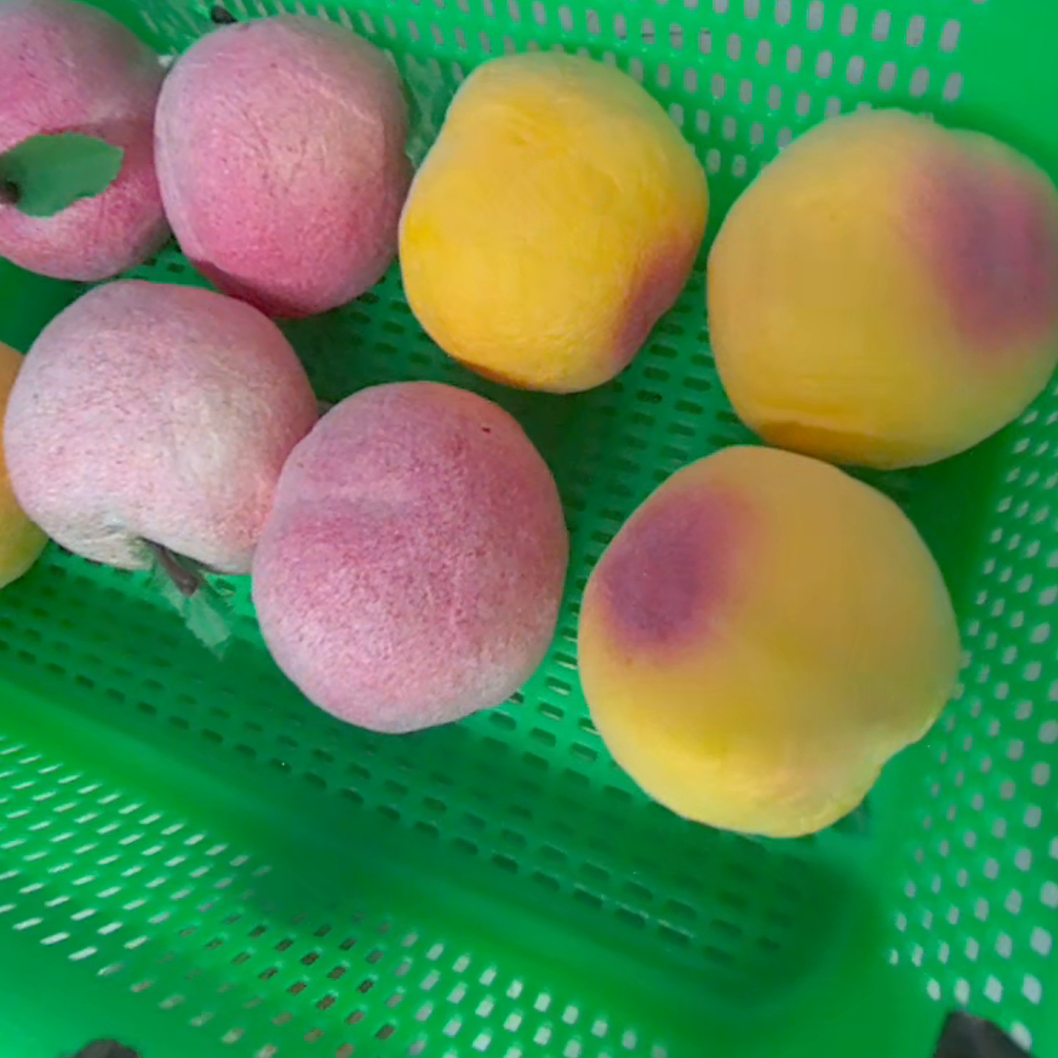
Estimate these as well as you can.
### Suppose the camera faces due south. Is the yellow peach at (761, 626) on the west or east side of the round fuzzy pink peach at (39, 66)?
West

### If both were equally far from the lens, would the yellow peach at (761, 626) block more of the view behind it than the green basket at (533, 1037)?
No

### Numbering the items starting from the image's left edge, which gets number 1, the round fuzzy pink peach at (39, 66) or the yellow peach at (761, 626)?
The round fuzzy pink peach

### When sorting by increasing size, is it an error if the yellow peach at (761, 626) comes later than the green basket at (533, 1037)?
Yes

